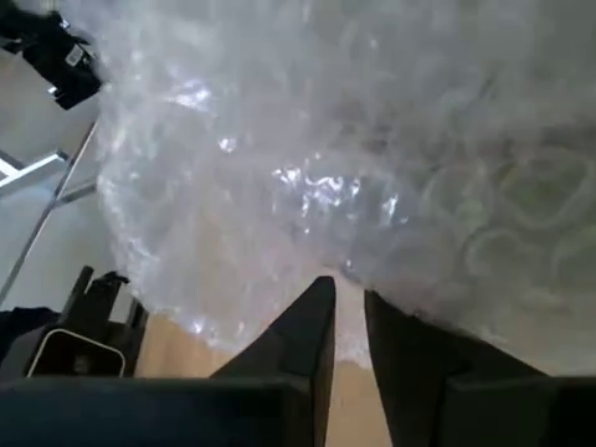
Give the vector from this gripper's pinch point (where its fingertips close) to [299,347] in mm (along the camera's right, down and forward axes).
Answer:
(-15, 1, -44)

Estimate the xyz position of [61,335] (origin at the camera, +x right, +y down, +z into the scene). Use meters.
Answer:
(-0.110, 0.052, 0.191)

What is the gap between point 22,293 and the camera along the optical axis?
173.6cm

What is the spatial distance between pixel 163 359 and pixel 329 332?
164 mm

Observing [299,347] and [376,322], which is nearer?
[299,347]

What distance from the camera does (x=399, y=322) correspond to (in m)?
0.076

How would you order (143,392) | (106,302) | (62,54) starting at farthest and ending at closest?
(62,54) > (106,302) > (143,392)

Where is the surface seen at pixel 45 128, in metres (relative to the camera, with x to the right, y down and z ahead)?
(-1.616, -0.610, 2.632)

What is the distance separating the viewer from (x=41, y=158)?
2369mm

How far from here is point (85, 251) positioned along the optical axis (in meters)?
1.683

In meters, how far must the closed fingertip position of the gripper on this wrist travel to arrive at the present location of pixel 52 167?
2.639

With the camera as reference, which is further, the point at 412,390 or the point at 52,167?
the point at 52,167

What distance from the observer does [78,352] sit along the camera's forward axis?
0.638ft

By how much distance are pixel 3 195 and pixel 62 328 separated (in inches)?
113.72

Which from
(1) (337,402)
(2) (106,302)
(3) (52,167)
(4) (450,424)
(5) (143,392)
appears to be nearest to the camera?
(5) (143,392)

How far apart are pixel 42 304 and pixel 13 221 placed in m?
0.848

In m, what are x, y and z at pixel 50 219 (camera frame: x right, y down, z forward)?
(-1.217, -0.022, 2.022)

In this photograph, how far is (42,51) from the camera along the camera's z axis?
51.4cm

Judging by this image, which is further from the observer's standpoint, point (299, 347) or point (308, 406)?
point (299, 347)

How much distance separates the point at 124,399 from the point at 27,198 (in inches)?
106.47

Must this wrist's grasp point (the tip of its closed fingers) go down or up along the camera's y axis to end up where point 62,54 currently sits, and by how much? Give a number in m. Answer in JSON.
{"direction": "up", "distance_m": 0.237}

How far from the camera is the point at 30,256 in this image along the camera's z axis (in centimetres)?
190.0

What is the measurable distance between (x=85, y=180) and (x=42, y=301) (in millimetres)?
679

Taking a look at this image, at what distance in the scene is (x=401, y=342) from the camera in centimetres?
7.4

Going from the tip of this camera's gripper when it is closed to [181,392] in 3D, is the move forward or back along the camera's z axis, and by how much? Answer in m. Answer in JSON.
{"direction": "back", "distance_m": 0.075}

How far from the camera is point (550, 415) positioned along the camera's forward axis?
3.6 centimetres

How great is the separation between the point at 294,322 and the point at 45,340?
6.38 inches
